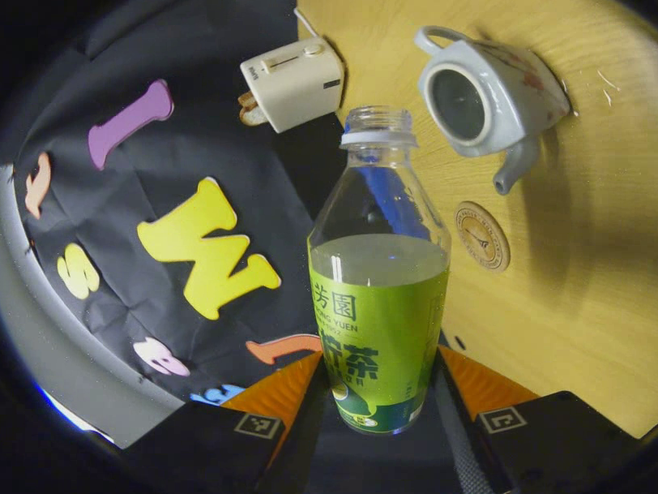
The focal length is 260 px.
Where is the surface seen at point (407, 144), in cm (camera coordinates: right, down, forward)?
(2.9, -4.6, 9.1)

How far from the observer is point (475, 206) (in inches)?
9.98

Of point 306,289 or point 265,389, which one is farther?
point 306,289

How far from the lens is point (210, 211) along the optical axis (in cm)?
58.0

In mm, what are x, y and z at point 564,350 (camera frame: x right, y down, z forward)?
(258, 138, 179)

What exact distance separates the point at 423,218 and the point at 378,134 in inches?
1.58

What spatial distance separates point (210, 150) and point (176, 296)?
46.6 centimetres

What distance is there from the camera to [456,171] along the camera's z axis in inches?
10.04

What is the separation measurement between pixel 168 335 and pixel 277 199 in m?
0.647

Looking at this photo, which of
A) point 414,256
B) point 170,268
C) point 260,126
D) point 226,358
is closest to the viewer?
point 414,256

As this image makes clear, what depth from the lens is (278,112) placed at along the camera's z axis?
38.0cm

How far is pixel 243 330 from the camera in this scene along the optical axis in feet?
2.293

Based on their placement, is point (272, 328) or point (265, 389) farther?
point (272, 328)

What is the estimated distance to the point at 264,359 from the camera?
2.402ft

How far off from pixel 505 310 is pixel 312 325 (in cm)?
50.9

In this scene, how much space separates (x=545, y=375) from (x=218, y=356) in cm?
87.0

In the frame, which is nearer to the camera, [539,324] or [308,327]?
[539,324]

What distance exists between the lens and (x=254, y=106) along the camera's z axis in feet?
1.312

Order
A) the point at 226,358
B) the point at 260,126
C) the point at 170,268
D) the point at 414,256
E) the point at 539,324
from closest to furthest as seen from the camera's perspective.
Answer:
the point at 414,256
the point at 539,324
the point at 260,126
the point at 170,268
the point at 226,358

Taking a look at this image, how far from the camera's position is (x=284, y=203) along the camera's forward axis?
1.913 ft

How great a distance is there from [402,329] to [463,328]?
542 mm

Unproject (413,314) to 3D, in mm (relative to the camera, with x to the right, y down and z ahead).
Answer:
(30, 28, 87)

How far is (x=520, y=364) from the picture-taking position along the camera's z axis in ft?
0.971
